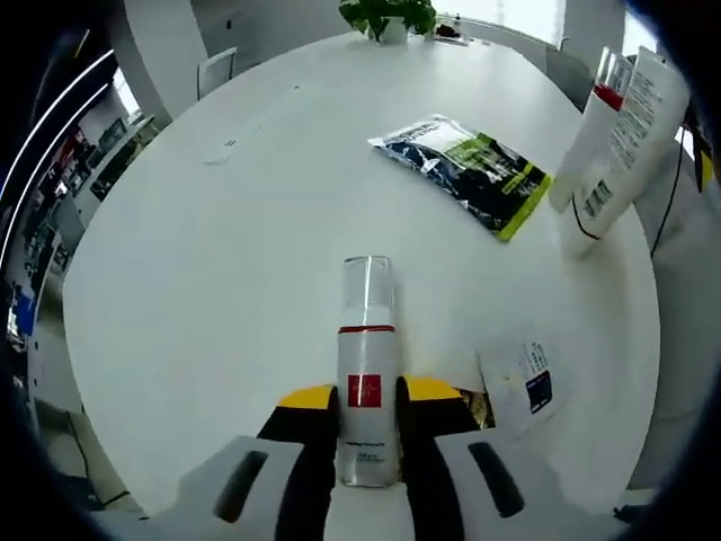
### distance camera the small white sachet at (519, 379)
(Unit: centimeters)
About 10.9 centimeters.

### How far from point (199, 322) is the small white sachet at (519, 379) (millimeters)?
About 224 millimeters.

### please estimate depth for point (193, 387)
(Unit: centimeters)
About 12.4 centimeters.

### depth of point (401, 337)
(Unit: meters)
About 0.132 meters.

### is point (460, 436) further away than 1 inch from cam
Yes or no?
Yes.

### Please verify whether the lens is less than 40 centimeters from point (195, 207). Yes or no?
Yes.

